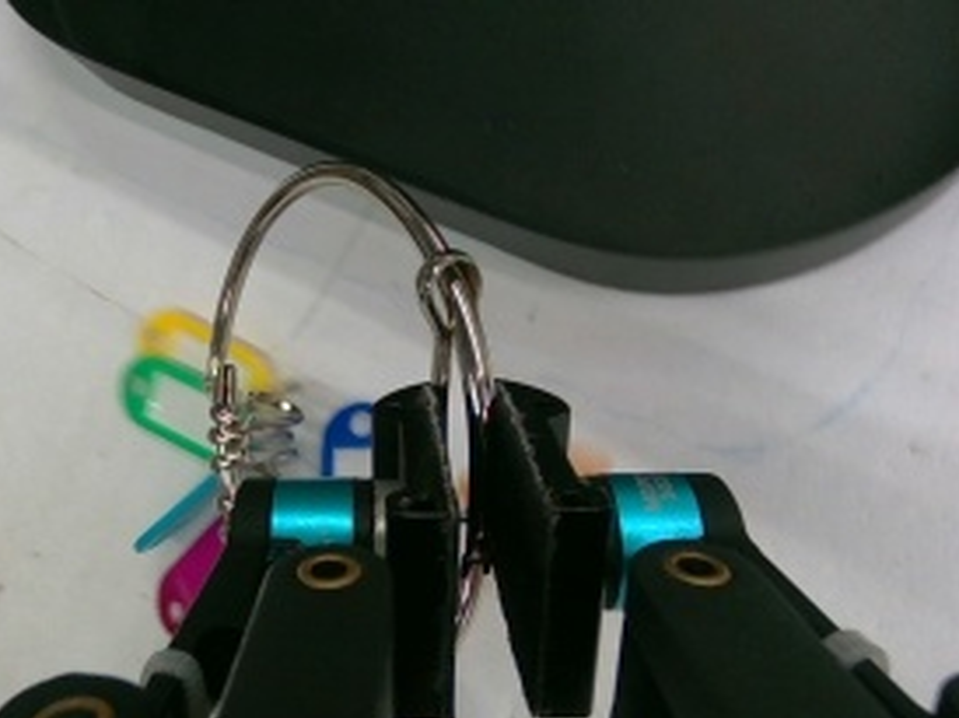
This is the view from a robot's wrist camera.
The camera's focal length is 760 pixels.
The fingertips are 8.3 cm off the work surface.
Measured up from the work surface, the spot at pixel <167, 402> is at 0.0 cm.
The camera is 19.2 cm above the work surface.
